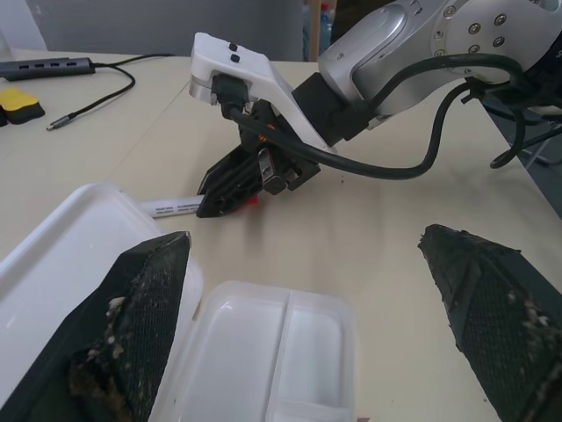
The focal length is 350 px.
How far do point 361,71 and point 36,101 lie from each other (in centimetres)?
41.1

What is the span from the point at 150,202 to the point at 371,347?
7.84 inches

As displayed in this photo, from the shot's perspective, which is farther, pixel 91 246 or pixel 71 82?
pixel 71 82

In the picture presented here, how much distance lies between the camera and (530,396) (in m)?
0.062

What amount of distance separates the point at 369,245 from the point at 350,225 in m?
0.024

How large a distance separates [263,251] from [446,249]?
173 millimetres

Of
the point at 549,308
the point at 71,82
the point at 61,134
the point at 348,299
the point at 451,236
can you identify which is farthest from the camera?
the point at 71,82

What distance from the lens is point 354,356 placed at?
0.192 meters

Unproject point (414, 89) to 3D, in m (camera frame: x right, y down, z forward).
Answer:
(0.081, -0.075, 0.210)

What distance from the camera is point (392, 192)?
30.0cm

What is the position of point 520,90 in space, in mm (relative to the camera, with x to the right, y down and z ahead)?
(144, -74, 206)

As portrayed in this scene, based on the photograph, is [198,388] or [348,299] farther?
[348,299]

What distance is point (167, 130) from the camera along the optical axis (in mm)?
388

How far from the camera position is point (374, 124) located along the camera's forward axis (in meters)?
0.232

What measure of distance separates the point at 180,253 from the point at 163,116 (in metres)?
0.361

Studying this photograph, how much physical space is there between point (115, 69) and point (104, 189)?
1.508ft

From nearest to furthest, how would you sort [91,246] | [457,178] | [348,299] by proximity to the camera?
[91,246]
[348,299]
[457,178]

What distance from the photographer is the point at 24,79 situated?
512 mm

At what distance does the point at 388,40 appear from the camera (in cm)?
19.6

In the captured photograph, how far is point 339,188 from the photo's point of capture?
304mm

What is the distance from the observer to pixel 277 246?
0.840 ft

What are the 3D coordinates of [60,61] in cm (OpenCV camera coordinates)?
(-33.4, -23.0, 51.7)
